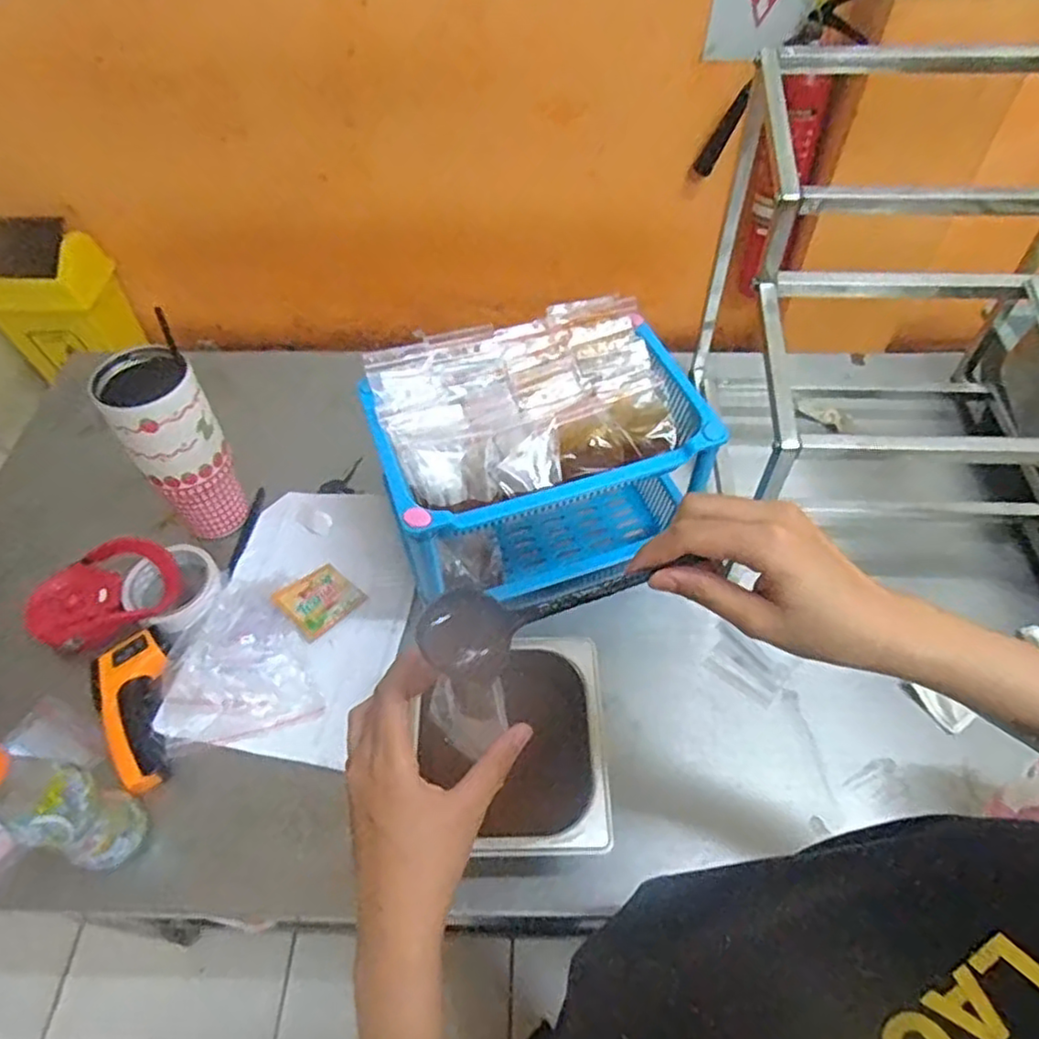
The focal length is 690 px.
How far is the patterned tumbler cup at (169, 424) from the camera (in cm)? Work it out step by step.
Endpoints: (125, 350), (225, 538)
True span ~ 22.5 cm
Span in pixels = sqrt((225 - 125)**2 + (538 - 350)**2) = 213 px
Distance = focal length * true span / span in pixels = 690 * 22.5 / 213 = 72.9 cm
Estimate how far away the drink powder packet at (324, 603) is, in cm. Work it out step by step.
Endpoints: (288, 620), (344, 576)
True span ~ 7.8 cm
Span in pixels = sqrt((344 - 288)**2 + (620 - 576)**2) = 71 px
Distance = focal length * true span / span in pixels = 690 * 7.8 / 71 = 75.8 cm
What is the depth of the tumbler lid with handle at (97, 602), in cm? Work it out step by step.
Endpoints: (28, 634), (173, 556)
True span ~ 17.5 cm
Span in pixels = sqrt((173 - 28)**2 + (634 - 556)**2) = 165 px
Distance = focal length * true span / span in pixels = 690 * 17.5 / 165 = 73.2 cm
